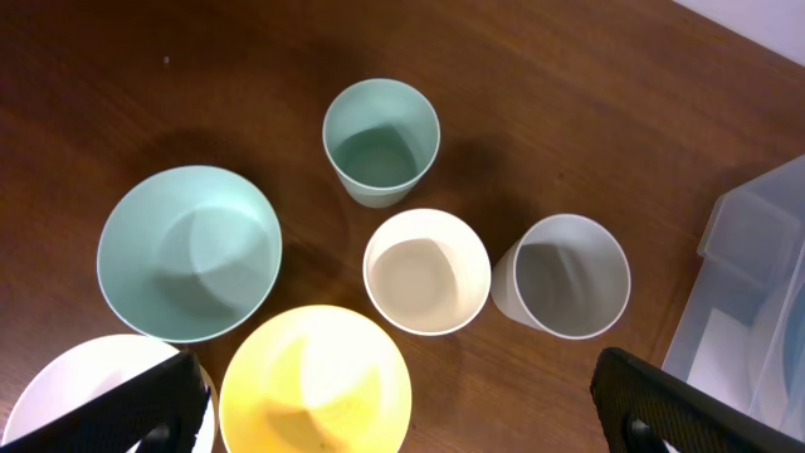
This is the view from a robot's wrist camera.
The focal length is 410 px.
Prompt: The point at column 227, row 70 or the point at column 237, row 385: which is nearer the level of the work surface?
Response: the point at column 227, row 70

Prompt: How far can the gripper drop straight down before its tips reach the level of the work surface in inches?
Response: about 9.0 inches

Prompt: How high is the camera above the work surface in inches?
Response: about 12.9 inches

